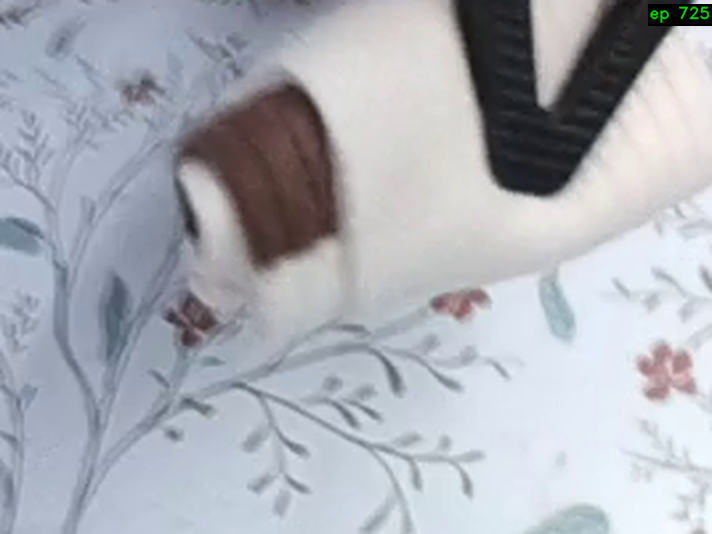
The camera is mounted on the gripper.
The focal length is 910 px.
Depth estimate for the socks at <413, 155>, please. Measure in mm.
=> The depth of the socks at <413, 155> is 143 millimeters.
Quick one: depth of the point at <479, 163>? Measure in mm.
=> The point at <479, 163> lies at roughly 151 millimeters from the camera.
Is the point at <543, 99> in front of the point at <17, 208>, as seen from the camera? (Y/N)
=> Y.
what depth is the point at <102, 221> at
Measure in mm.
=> The depth of the point at <102, 221> is 257 millimeters.
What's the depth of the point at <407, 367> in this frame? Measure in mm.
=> The point at <407, 367> appears at a camera distance of 239 millimeters.
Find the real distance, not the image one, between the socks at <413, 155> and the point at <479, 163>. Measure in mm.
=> From the socks at <413, 155> to the point at <479, 163> it is 14 millimeters.
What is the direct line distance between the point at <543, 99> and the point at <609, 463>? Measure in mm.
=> The actual distance between the point at <543, 99> and the point at <609, 463> is close to 114 millimeters.
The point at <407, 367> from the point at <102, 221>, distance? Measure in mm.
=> The segment joining the point at <407, 367> and the point at <102, 221> has a length of 98 millimeters.
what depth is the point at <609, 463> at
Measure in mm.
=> The estimated depth of the point at <609, 463> from the camera is 228 millimeters.
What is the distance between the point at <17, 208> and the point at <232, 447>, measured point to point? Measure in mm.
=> Measured in 3D, the distance from the point at <17, 208> to the point at <232, 447> is 101 millimeters.
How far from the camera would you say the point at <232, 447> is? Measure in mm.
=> Measured from the camera, the point at <232, 447> is 224 millimeters away.
